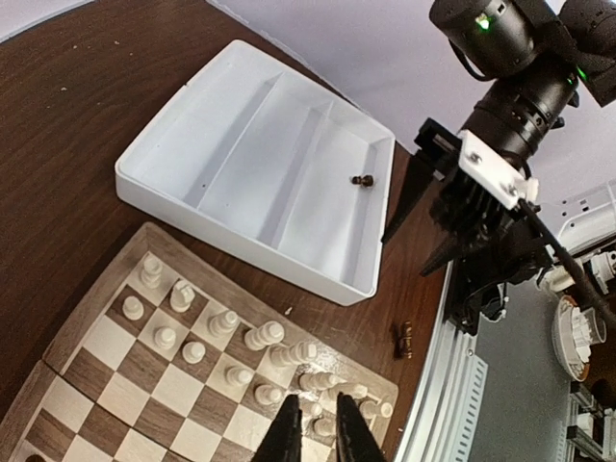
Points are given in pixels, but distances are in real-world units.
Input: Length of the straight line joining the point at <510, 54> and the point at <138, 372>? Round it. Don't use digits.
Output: thirty-three centimetres
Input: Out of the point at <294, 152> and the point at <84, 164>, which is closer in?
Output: the point at <84, 164>
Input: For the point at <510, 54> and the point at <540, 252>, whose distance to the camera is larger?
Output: the point at <540, 252>
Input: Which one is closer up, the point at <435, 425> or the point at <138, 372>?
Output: the point at <138, 372>
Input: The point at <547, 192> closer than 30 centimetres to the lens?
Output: no
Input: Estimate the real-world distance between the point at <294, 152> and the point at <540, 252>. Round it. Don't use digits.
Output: thirty-three centimetres
